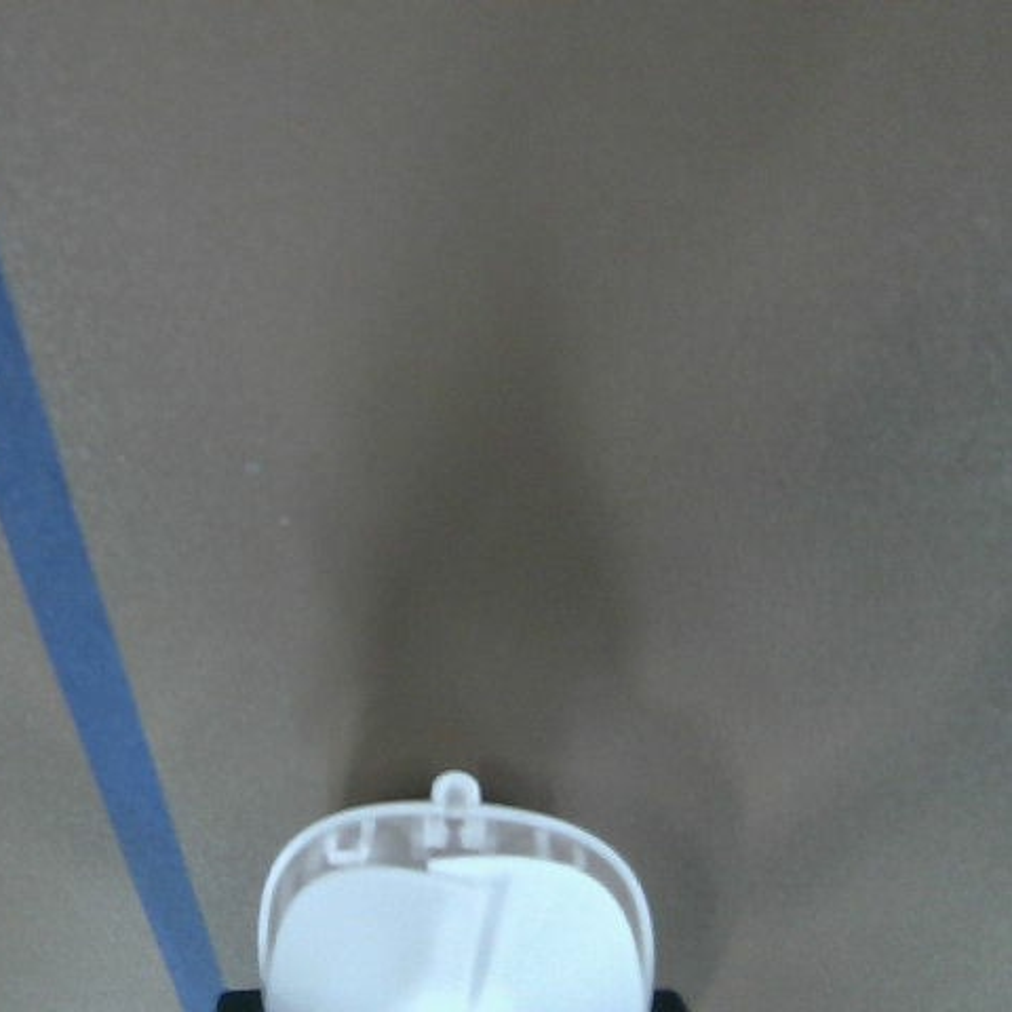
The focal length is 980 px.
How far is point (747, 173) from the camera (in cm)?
9.6
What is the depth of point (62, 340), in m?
0.115
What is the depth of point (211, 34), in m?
0.093
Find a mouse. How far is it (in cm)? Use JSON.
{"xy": [450, 939], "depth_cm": 12.9}
